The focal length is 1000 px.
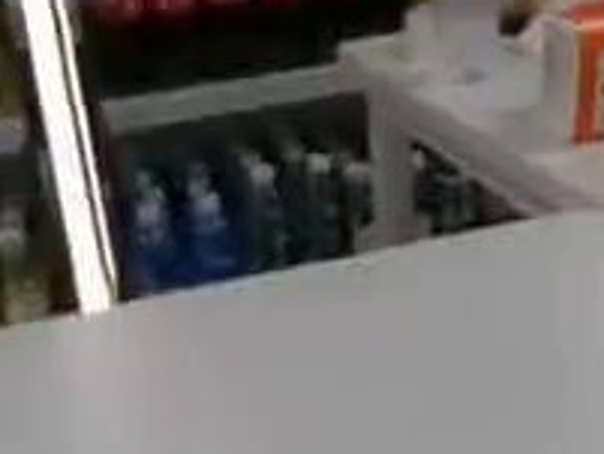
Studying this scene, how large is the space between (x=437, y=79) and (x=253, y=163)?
449 mm

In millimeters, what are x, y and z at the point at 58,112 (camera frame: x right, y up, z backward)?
(-280, 128, -1157)

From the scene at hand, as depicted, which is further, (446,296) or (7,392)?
(446,296)

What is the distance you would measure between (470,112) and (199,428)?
518mm

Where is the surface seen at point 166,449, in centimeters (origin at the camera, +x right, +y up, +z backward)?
(-6.0, -9.9, -43.3)

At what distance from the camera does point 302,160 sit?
1.398 metres

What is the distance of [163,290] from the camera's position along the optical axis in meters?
1.341

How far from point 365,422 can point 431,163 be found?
101.7 cm

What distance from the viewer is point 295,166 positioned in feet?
4.559

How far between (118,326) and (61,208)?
2.207 feet

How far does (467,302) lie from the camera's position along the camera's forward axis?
546 mm

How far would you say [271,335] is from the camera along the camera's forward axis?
20.81 inches

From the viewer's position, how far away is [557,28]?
78.0 cm

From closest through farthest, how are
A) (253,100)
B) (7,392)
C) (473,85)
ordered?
(7,392) → (473,85) → (253,100)

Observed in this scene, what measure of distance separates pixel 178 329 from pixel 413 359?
132 millimetres

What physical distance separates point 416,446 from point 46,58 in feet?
2.736

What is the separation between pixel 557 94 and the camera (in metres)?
0.800

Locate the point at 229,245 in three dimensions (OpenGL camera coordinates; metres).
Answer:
(-0.099, -0.027, -1.367)

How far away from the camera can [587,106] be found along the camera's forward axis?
772 mm

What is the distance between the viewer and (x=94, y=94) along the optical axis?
118.6 centimetres

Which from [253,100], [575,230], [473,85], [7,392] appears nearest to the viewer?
[7,392]

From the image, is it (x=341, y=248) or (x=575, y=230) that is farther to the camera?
(x=341, y=248)

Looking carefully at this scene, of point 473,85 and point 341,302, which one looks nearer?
point 341,302
